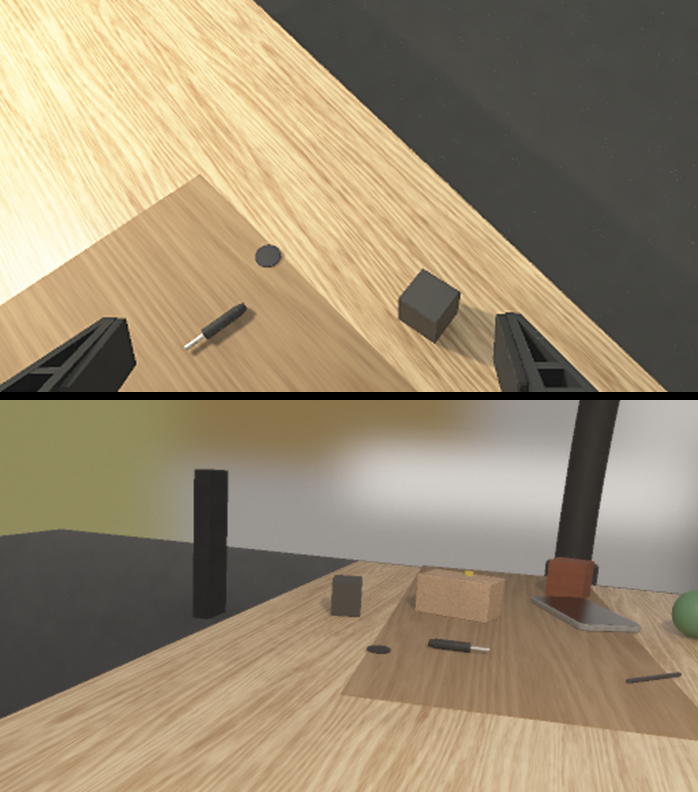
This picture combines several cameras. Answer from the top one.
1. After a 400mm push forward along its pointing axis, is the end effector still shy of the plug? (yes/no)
No.
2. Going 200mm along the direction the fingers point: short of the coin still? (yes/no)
Yes.
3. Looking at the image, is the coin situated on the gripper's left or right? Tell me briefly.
Left, as far as I can tell.
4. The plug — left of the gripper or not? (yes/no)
Yes.
